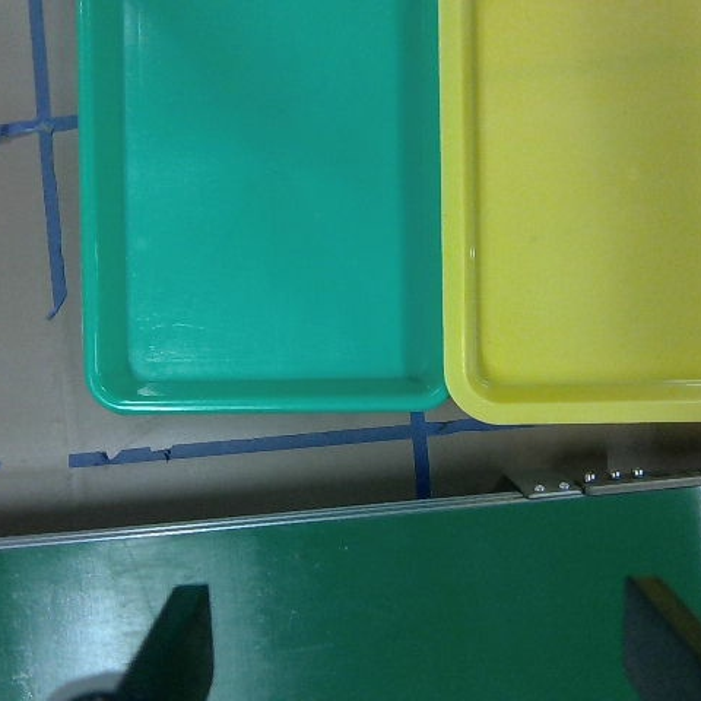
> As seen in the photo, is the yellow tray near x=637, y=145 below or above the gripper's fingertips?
above
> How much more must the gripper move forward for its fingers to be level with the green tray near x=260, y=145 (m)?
around 0.329 m
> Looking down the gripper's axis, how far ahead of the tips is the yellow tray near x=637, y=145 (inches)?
around 12.6 in
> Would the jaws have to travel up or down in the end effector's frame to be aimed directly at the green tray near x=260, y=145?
up
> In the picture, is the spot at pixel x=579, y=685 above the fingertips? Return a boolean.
false
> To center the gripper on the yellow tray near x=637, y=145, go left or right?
right
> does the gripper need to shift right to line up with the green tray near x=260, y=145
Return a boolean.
false
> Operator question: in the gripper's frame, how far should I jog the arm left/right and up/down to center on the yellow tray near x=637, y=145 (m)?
right 0.173 m and up 0.163 m
